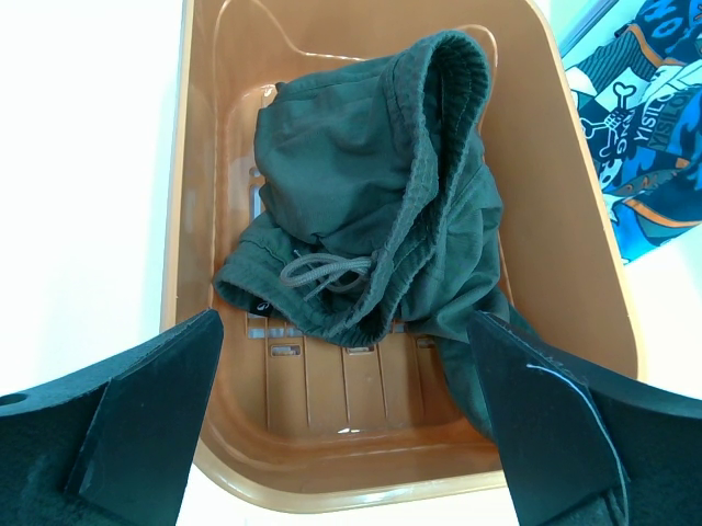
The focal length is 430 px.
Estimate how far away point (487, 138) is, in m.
0.400
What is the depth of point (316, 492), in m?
0.195
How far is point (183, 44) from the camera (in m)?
0.257
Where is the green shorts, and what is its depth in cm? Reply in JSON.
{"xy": [373, 219], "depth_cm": 30.4}
